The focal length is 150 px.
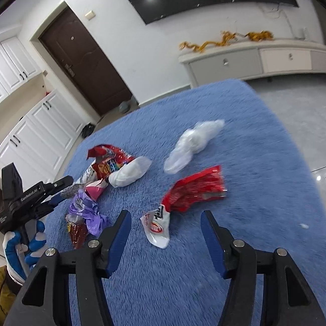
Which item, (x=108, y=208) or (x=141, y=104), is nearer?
(x=108, y=208)

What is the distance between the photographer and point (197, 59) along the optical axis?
92.4 cm

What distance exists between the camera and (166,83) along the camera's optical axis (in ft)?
4.53

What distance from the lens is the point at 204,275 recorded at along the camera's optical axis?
0.11 m

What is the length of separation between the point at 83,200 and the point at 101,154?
0.08 meters

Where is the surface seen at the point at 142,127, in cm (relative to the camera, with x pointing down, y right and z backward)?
(-7.9, -4.6, -33.8)

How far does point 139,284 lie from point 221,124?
0.22m

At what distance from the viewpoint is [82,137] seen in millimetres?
2150

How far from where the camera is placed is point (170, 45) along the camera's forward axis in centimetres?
107.1

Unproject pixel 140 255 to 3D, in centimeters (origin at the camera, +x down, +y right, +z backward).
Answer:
(10.4, -2.7, -15.2)

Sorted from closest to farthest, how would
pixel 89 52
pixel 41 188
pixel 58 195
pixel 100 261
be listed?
pixel 100 261 < pixel 41 188 < pixel 58 195 < pixel 89 52

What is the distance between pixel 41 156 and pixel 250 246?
203.7cm

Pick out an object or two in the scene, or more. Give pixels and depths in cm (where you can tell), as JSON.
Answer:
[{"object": "red-and-white flattened snack wrapper", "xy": [186, 197], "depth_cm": 15.3}, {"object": "crumpled clear plastic bag", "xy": [193, 143]}]

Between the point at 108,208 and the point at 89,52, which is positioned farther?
the point at 89,52

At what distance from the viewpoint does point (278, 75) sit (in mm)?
1017

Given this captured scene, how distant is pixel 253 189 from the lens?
0.14 m

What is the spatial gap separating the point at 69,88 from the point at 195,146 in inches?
97.01

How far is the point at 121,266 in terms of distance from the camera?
15.0 centimetres
